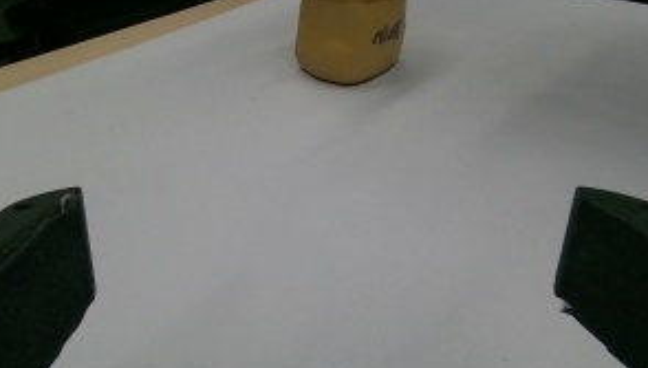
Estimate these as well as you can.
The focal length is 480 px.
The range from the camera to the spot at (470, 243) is 22.8 cm.
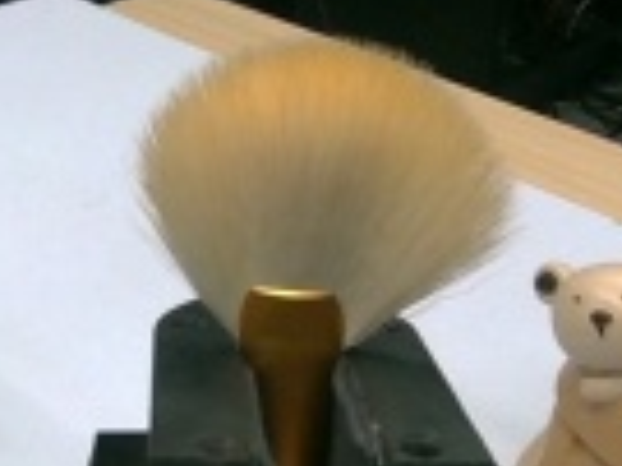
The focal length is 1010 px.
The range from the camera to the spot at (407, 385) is 8.7 cm.
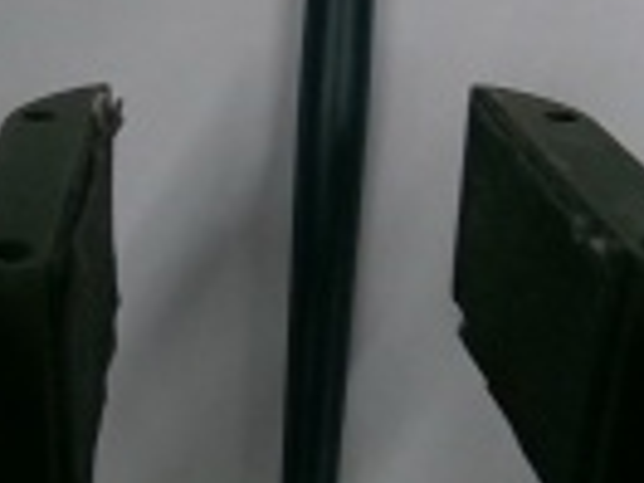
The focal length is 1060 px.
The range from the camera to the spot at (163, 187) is 12.5 cm.
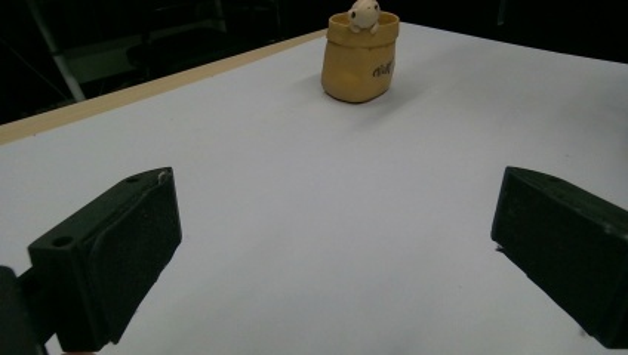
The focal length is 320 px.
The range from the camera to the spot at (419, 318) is 16.6 cm.
